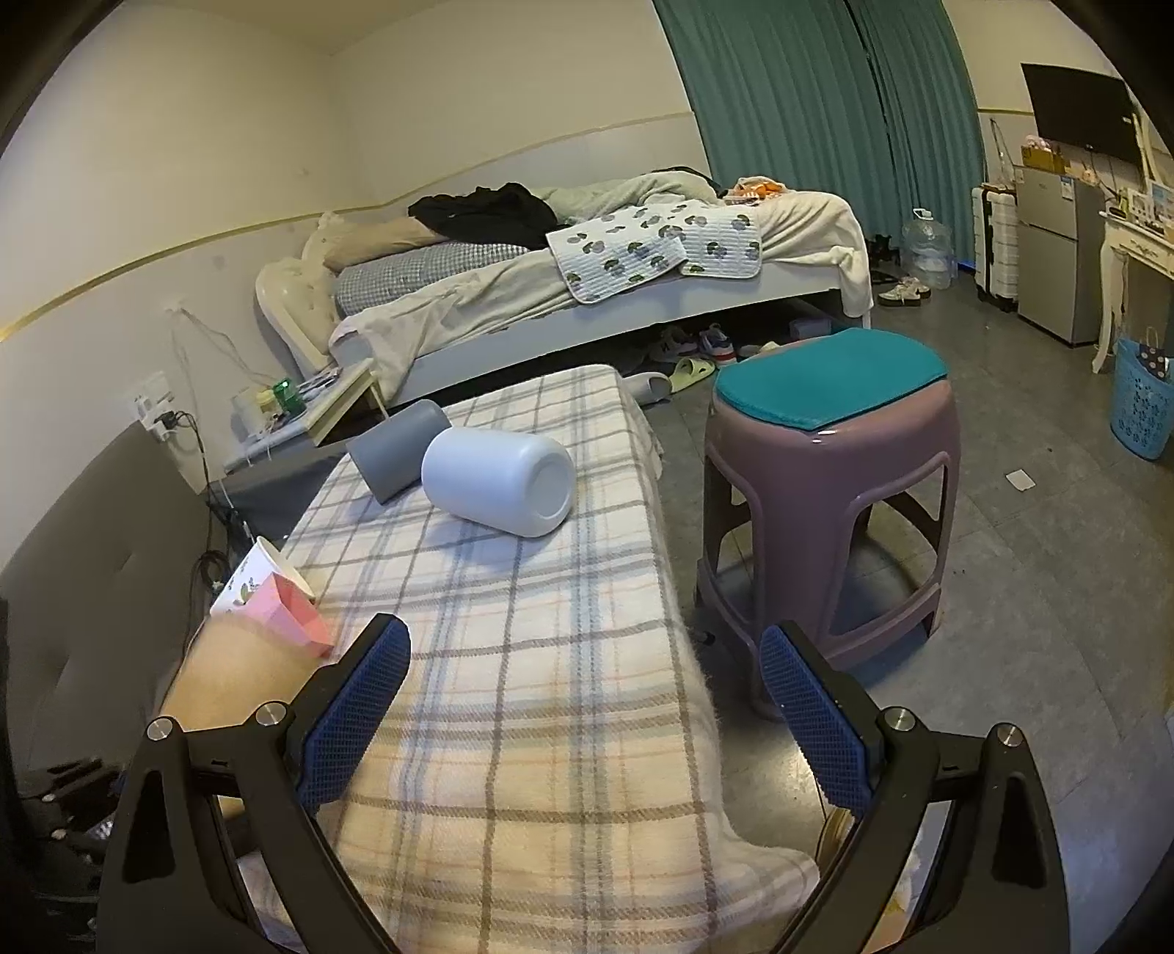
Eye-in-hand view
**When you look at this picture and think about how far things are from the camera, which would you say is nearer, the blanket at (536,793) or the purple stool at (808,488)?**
It looks like the blanket is nearer.

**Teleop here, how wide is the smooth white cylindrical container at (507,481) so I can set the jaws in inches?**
The smooth white cylindrical container at (507,481): about 2.6 inches.

